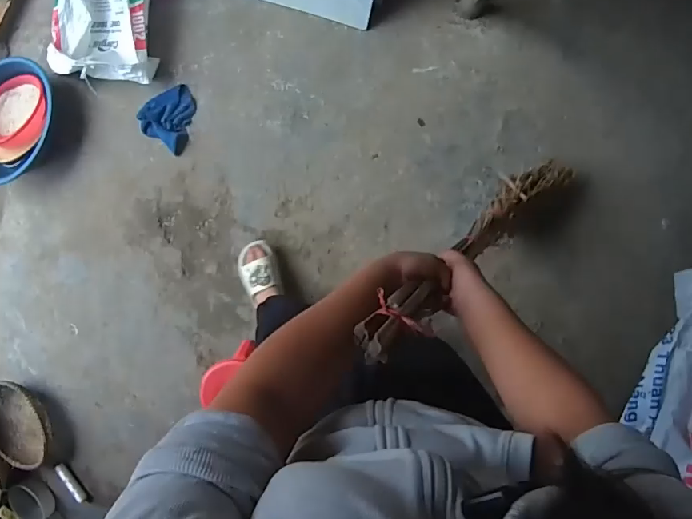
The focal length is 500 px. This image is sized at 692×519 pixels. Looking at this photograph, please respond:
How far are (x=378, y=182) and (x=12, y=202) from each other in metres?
1.181

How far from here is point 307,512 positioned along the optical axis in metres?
0.222

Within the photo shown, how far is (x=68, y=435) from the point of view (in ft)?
4.591

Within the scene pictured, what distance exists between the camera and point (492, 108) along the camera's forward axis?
1.261 m

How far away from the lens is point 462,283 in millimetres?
576

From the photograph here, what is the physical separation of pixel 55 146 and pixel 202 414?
132.9 centimetres

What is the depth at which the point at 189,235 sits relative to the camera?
4.436 feet

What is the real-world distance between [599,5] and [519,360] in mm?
1149

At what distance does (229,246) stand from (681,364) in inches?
53.74

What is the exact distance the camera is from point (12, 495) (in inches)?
51.83

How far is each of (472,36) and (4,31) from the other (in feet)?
5.080

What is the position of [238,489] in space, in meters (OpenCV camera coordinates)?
(-0.065, 0.137, 0.267)

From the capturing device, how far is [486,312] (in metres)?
0.518

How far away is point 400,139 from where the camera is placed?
1.286 m

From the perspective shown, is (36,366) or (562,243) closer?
(562,243)

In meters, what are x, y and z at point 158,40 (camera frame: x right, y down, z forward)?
(-0.557, -0.657, 1.293)

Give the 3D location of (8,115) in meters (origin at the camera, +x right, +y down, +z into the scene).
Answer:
(-1.070, -0.464, 1.249)

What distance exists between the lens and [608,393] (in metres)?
1.294

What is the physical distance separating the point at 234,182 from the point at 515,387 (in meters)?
1.072
